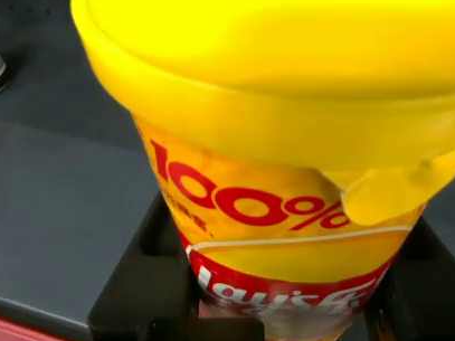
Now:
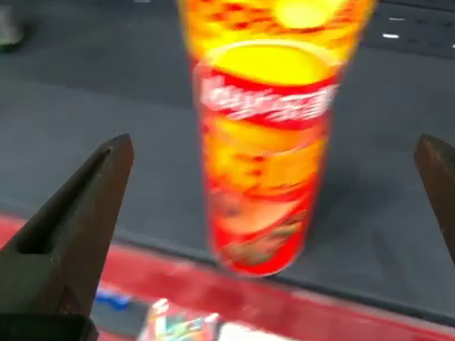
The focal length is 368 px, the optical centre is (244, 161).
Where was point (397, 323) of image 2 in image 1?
out of view
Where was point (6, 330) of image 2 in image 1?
on the gripper
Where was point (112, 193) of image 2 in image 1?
on the gripper
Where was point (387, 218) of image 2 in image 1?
hidden
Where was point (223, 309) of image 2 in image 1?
out of view
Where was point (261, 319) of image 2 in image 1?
out of view
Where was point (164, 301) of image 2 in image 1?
out of view
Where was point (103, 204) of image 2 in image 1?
on the gripper
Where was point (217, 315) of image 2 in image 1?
out of view
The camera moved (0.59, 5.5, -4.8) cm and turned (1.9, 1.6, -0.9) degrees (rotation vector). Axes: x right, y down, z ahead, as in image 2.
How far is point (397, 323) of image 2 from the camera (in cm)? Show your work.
Same point in image 1: out of view, so can't triangulate
Depth by eye ≈ 22.9 cm
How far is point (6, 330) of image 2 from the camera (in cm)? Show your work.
Same point in image 1: it moves with the camera, so can't triangulate
Depth by eye ≈ 6.1 cm
